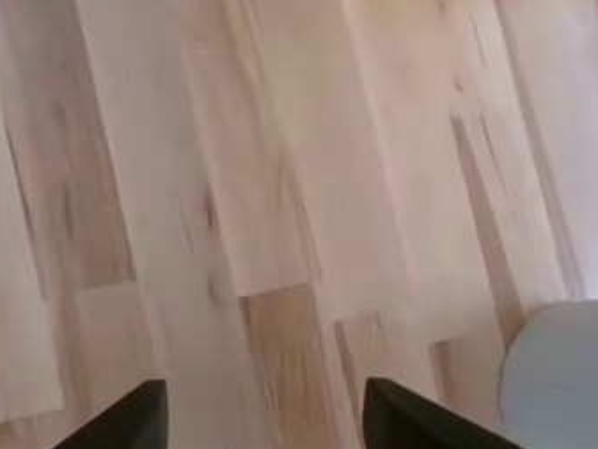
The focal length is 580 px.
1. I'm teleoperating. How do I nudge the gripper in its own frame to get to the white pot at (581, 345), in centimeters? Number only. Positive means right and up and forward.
15.1, -5.0, 13.7
